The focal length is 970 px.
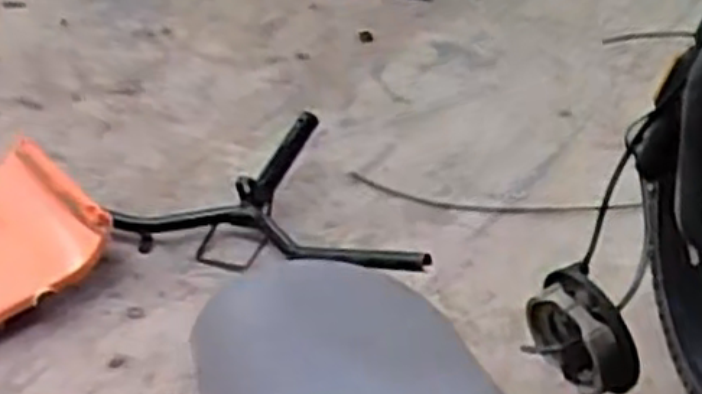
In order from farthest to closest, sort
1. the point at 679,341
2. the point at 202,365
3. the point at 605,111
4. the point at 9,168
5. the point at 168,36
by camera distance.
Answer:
the point at 168,36, the point at 605,111, the point at 9,168, the point at 679,341, the point at 202,365

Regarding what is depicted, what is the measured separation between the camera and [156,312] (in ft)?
3.68

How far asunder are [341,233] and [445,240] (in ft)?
0.42

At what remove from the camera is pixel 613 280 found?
1167 mm

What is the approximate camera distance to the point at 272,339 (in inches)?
34.06

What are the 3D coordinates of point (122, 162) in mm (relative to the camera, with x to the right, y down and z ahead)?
(-305, -46, 1357)

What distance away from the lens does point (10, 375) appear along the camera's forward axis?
1044mm

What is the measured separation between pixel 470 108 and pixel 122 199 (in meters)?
0.52

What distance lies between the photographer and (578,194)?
1.23 meters

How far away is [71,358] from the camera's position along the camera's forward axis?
3.514 feet

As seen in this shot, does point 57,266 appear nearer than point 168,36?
Yes

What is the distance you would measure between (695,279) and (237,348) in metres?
0.46

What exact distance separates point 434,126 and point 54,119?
0.54 m

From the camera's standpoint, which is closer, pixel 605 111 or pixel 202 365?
pixel 202 365

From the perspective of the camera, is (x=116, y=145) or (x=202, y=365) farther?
(x=116, y=145)

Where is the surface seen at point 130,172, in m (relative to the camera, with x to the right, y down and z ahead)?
(-0.291, -0.032, 1.340)

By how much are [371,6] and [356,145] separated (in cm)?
35.6

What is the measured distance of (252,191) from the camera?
119.1 cm

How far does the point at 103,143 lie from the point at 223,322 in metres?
0.57

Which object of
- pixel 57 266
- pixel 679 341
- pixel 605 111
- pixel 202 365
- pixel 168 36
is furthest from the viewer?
pixel 168 36

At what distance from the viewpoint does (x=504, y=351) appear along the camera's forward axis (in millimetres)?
1040

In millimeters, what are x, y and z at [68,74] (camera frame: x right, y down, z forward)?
(-413, -181, 1500)

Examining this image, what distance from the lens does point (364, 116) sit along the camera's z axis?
56.16 inches
